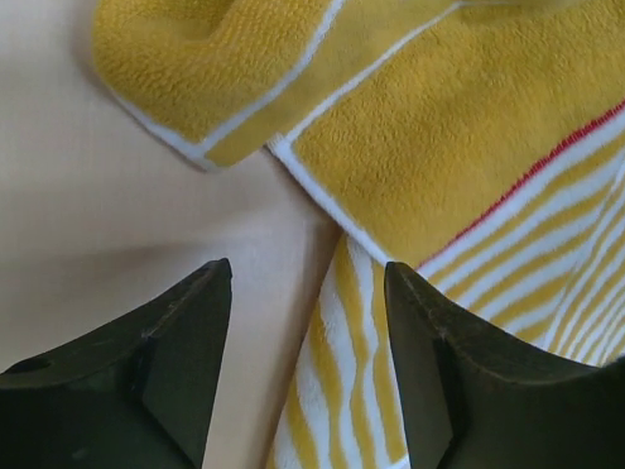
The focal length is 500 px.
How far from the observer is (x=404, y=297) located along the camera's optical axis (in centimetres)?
12.3

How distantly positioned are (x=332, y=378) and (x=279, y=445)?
3.4 centimetres

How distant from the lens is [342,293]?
0.191 m

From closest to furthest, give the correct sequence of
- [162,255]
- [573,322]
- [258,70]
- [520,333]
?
[258,70] < [162,255] < [520,333] < [573,322]

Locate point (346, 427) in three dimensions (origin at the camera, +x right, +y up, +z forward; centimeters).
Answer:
(1.5, -8.2, 21.1)

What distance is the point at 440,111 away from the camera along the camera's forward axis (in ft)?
0.559

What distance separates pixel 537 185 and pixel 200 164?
127mm

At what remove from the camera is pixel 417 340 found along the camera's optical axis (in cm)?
10.8

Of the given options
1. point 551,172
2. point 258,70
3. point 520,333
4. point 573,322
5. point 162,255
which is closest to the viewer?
point 258,70

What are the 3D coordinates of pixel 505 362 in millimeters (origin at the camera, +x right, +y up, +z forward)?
(29, -19, 74)

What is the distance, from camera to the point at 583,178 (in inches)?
7.55

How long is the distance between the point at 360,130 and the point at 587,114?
0.085m

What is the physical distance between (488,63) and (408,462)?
187mm

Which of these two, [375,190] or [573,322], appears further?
[573,322]

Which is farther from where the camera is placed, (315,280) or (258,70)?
(315,280)

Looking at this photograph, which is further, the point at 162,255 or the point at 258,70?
the point at 162,255

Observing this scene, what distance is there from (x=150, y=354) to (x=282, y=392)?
0.118m

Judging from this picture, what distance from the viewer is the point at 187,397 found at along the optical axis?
0.361 feet

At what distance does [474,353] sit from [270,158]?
11.1cm

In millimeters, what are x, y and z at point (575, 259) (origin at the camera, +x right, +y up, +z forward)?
(119, -11, 219)

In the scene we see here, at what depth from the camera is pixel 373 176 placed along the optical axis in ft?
0.569

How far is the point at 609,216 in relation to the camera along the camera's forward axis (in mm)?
301

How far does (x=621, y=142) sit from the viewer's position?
0.605 ft
